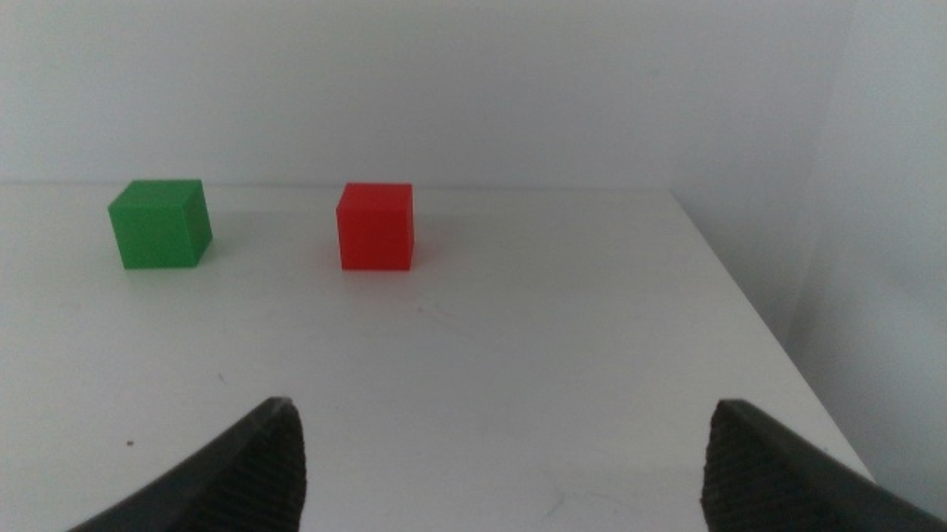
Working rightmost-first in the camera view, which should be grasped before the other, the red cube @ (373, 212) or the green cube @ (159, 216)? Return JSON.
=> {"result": "the red cube"}
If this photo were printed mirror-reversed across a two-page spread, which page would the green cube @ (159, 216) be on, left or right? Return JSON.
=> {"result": "right"}
